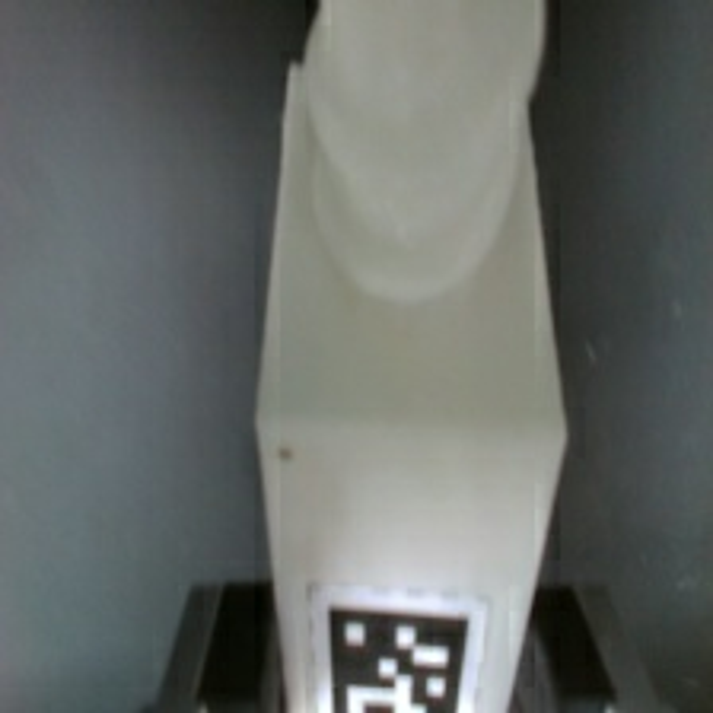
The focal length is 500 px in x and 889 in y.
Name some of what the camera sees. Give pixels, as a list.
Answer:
- leg (405, 351)

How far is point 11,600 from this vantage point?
16.9 centimetres
